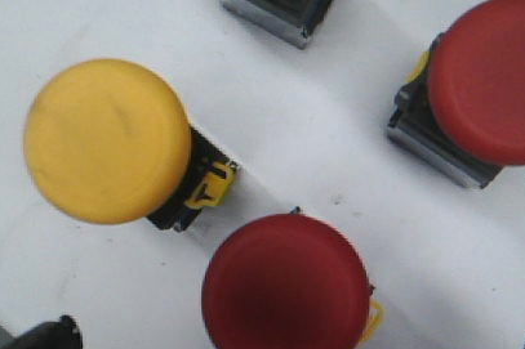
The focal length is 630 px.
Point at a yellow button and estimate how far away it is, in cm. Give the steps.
Location: (107, 141)
Edges: (25, 141), (190, 141)
Span in pixels = 190 - 25 = 165 px
Real span ~ 3.7 cm
Depth = focal length * real span / span in pixels = 630 * 3.7 / 165 = 14.1 cm
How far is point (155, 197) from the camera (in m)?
0.146
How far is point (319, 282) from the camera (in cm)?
14.0
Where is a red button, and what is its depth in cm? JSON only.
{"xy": [515, 76], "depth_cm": 14.0}
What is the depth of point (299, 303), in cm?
14.0
